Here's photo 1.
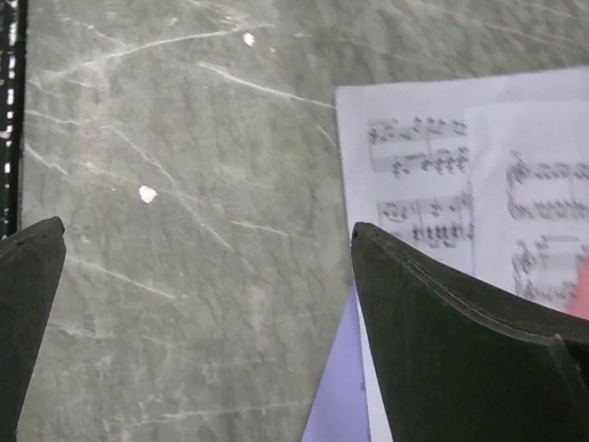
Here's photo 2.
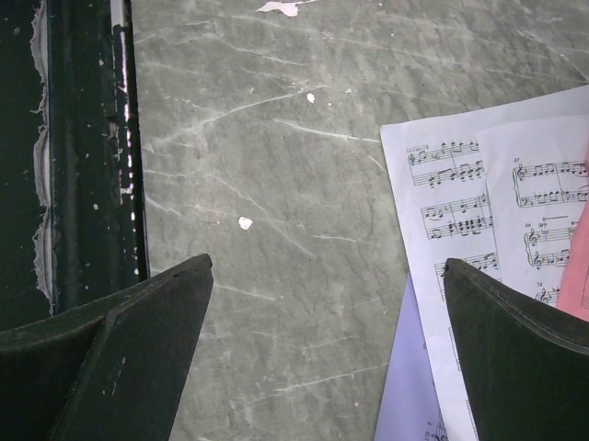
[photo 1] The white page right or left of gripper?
right

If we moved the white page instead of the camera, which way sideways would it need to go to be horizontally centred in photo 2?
left

